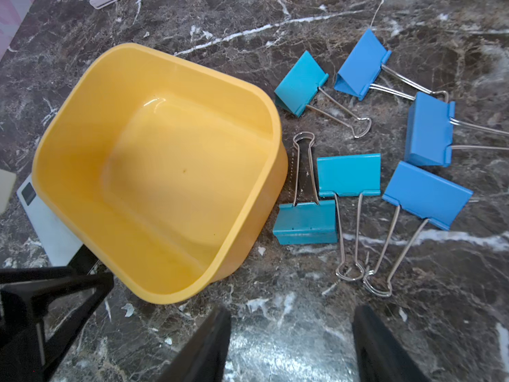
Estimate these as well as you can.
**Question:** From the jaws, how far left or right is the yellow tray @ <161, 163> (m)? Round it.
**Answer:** 0.15 m left to line up with the yellow tray @ <161, 163>.

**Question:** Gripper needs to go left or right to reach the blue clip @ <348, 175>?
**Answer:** Confirmed: right.

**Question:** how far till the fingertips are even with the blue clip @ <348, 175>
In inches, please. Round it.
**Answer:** Approx. 5 in.

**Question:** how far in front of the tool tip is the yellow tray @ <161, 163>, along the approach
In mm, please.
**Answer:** 189 mm or so.

